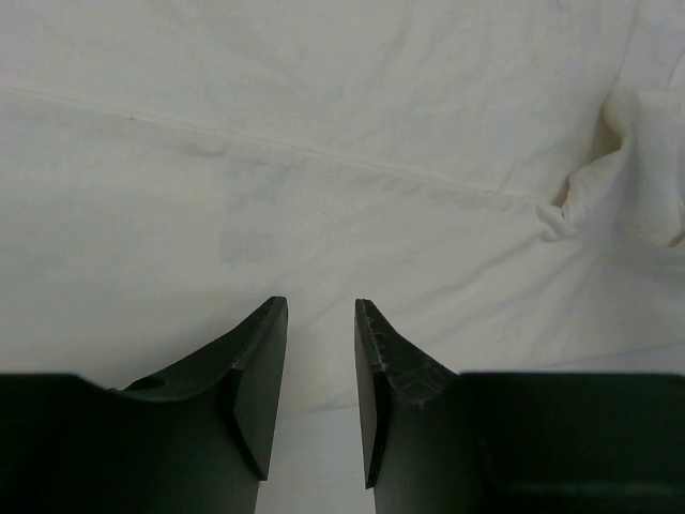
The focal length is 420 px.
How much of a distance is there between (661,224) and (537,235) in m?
0.174

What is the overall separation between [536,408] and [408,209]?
0.679ft

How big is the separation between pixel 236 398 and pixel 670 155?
45.7 centimetres

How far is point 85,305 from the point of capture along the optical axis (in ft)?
0.528

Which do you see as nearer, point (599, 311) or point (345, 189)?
point (345, 189)

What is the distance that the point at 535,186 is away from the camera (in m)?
0.287

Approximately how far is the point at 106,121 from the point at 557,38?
29.8 centimetres

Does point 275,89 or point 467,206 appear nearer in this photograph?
point 275,89

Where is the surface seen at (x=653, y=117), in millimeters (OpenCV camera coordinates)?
(277, -125, 360)

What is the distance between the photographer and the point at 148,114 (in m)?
0.169

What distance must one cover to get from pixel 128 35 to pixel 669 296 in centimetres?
46.2

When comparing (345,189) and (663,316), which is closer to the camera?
(345,189)

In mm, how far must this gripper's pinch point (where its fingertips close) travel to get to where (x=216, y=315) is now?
59

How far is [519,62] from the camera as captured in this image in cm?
27.6

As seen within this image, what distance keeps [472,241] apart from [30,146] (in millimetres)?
225

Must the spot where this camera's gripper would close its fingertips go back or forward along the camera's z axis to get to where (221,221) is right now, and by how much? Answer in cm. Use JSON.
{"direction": "forward", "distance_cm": 3.5}

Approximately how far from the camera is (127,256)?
0.167 m

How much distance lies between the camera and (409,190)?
0.768 ft

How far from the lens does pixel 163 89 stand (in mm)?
172

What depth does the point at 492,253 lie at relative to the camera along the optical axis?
267mm

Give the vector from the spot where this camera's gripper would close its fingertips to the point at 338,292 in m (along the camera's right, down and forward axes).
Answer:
(0.008, -0.001, 0.065)

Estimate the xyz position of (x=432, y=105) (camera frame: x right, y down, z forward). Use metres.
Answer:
(0.057, -0.090, 0.241)

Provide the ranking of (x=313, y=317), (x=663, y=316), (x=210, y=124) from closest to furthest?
(x=210, y=124)
(x=313, y=317)
(x=663, y=316)

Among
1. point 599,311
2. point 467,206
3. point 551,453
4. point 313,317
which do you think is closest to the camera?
point 551,453

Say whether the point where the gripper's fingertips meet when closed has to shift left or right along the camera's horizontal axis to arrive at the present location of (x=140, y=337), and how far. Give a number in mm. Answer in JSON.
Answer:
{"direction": "left", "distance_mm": 74}

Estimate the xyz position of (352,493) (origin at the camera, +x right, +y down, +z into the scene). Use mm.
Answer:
(10, 123, 222)

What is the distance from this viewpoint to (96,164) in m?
0.161
